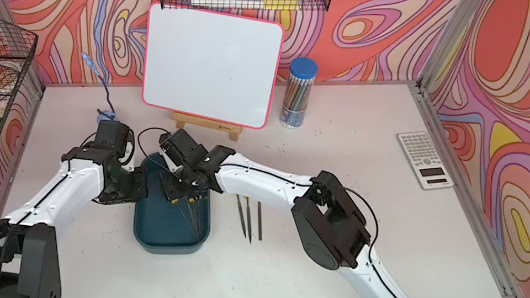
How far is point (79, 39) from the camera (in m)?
1.143
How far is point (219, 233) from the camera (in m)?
0.935
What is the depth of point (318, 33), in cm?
113.5
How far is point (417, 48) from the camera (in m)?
1.178
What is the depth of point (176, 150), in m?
0.800
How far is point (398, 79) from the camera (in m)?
1.264
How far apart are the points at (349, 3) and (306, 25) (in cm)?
12.3
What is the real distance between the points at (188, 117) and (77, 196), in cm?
53.8
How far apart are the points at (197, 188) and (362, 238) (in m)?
0.296
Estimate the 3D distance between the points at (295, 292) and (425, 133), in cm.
57.2
